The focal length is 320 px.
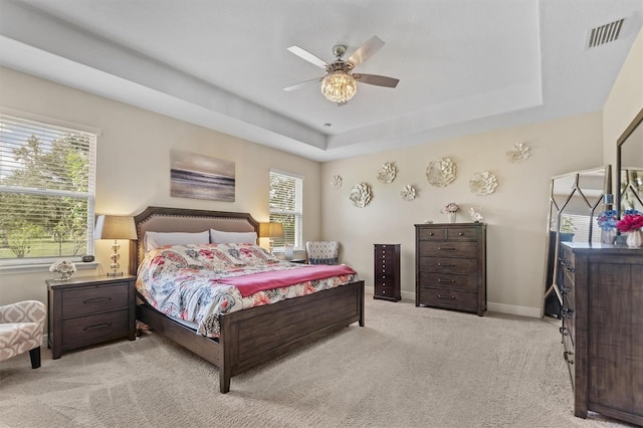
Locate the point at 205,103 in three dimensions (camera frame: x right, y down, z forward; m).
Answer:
(-1.44, -1.36, 3.95)

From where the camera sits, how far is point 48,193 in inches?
131

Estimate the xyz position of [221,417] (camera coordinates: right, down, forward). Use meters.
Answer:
(-0.64, 1.30, 2.03)

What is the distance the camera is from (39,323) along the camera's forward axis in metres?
2.71

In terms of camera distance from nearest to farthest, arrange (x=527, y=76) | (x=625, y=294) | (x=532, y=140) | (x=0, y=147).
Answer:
(x=625, y=294)
(x=0, y=147)
(x=527, y=76)
(x=532, y=140)

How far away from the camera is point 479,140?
4980 mm

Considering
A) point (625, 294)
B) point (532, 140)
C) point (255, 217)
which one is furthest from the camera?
point (255, 217)

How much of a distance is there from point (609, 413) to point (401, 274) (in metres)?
3.76

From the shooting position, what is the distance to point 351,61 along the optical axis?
2.78 m

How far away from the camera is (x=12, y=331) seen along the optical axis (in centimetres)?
245

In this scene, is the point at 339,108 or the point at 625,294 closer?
the point at 625,294

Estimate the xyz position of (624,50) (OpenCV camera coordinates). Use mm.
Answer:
(2577, -1389, 2711)

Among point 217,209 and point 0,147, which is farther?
point 217,209

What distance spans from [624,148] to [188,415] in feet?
13.7

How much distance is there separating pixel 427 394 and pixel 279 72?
3.41m

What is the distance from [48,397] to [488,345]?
3.82 meters

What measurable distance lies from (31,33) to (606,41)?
4734mm

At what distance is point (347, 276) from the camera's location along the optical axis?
149 inches

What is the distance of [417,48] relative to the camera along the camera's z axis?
3.11m

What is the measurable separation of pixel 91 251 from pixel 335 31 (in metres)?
3.51

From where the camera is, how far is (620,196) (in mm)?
2955

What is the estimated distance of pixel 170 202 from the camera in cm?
436
